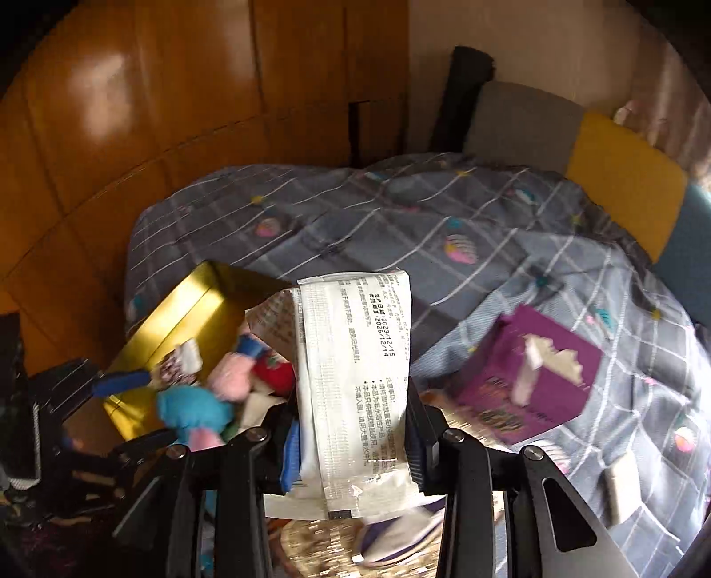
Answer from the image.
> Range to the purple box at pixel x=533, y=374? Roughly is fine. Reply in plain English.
Relative to the camera, the purple box at pixel x=533, y=374 sits at a depth of 16 cm.
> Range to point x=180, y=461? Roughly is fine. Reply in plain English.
Relative to the camera, point x=180, y=461 sits at a depth of 6 cm.
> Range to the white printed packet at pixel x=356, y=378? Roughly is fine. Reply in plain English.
Relative to the camera, the white printed packet at pixel x=356, y=378 sits at a depth of 10 cm.
